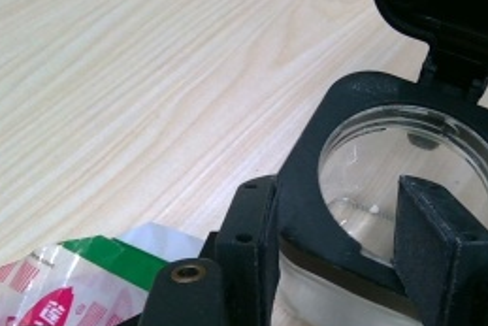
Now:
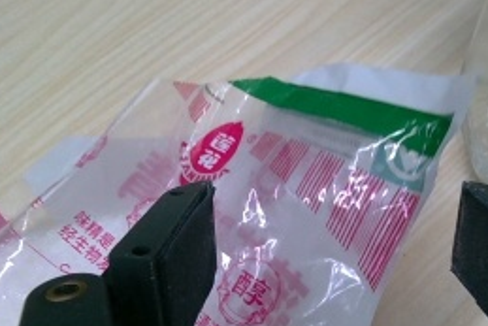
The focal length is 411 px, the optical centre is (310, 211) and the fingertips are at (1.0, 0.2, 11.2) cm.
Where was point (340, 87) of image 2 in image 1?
[161, 252]
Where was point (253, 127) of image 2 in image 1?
[82, 295]
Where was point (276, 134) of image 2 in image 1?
[102, 305]
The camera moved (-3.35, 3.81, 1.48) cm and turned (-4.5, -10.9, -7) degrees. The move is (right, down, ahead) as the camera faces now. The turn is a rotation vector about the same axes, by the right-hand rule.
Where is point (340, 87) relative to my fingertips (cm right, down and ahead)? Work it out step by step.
Match in image 1: (161, 252)
Lens distortion: small
Corrected for the turn = (161, 252) rotated by (4.5, 10.9, 7) degrees = (243, 206)
Parallax in y = 206 - 87 = 119 px
Pixels from centre = 206 - 211 = -5 px
Depth = (focal length · move down - pixels from centre · move ahead) / parallax = (411 · 3.81 - (-5) · 1.48) / 119 = (1565.91 - (-7.4)) / 119 = 1573.31 / 119 = 13.2 cm
Right of the camera = (x - centre x) · depth / focal length = (340 - 310) · 13.2 / 411 = 1.0 cm
Down from the camera = (y - centre y) · depth / focal length = (87 - 211) · 13.2 / 411 = -4.0 cm
Offset = (right, down, depth) - fingertips = (1.0, -4.0, 13.2) - (1.0, 0.2, 11.2) = (0.0, -4.2, 2.0) cm
If I closed now, would that point be between the fingertips? no
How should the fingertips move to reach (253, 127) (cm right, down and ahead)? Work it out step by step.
Match in image 1: (82, 295)
Lens distortion: small
Corrected for the turn = (82, 295) rotated by (4.5, 10.9, 7) degrees = (171, 235)
Parallax in y = 235 - 127 = 108 px
Pixels from centre = 235 - 211 = 24 px
Depth = (focal length · move down - pixels from centre · move ahead) / parallax = (411 · 3.81 - 24 · 1.48) / 108 = (1565.91 - 35.52) / 108 = 1530.39 / 108 = 14.2 cm
Right of the camera = (x - centre x) · depth / focal length = (253 - 310) · 14.2 / 411 = -2.0 cm
Down from the camera = (y - centre y) · depth / focal length = (127 - 211) · 14.2 / 411 = -2.9 cm
Offset = (right, down, depth) - fingertips = (-2.0, -2.9, 14.2) - (1.0, 0.2, 11.2) = (-3.0, -3.1, 3.0) cm
If I closed now, would that point be between the fingertips? no
